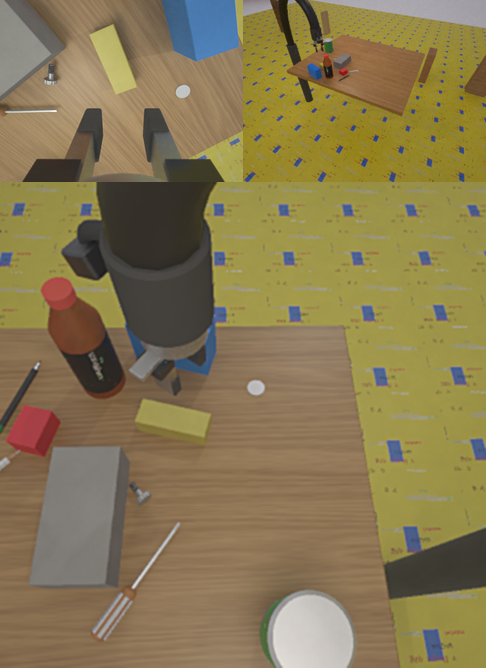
The box at pixel (201, 27) has a depth from the camera of 0.149 meters.
The bolt at pixel (50, 76) has a depth from the camera of 0.232 meters.
The screwdriver at pixel (5, 111) has a depth from the camera of 0.257 meters.
The coin at pixel (182, 91) has a depth from the camera of 0.254 meters.
The block at pixel (113, 59) has a depth from the camera of 0.208 meters.
The spot at (103, 132) has a depth from the camera of 0.286 meters.
The real-world distance between the box at pixel (201, 27) and the block at pixel (113, 59) is approximately 0.105 meters.
As the crow flies, the bolt at pixel (50, 76) to the screwdriver at pixel (5, 111) is 0.102 meters.
